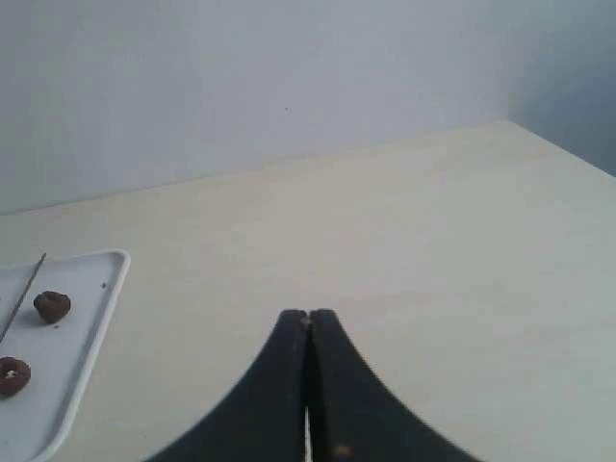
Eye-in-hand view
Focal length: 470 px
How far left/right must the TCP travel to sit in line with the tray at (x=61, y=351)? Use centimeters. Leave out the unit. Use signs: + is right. -20.2
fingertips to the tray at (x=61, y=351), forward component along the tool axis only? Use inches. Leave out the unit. 9.3
